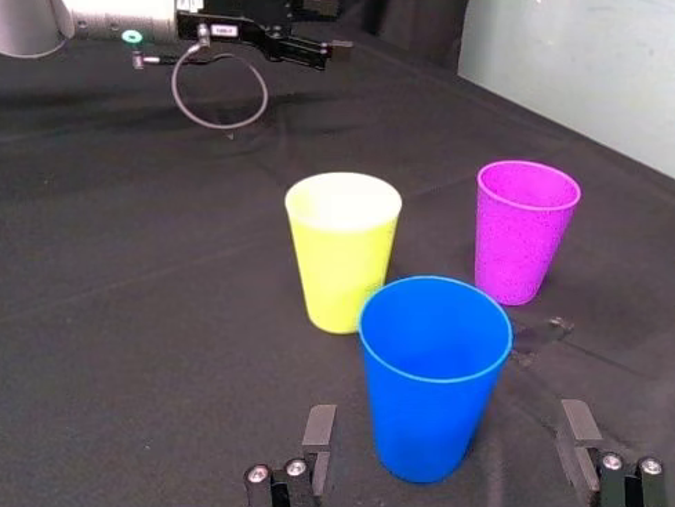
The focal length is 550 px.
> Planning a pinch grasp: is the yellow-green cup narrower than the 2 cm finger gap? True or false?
false
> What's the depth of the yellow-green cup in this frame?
About 28.2 cm.
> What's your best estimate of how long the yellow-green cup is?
9.5 cm end to end.
